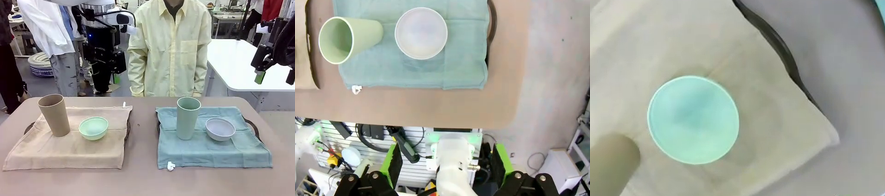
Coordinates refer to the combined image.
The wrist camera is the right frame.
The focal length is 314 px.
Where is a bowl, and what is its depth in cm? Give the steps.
Position in the image: (692, 118)
Edge pixels: (647, 120), (739, 120)
Size in the image = 739 - 647 = 92 px
Real size ≈ 11.5 cm
Depth = focal length · real size / size in the image = 314 · 11.5 / 92 = 39.2 cm
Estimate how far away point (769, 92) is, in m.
0.406
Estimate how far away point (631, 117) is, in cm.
43.7
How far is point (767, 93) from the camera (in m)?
0.407
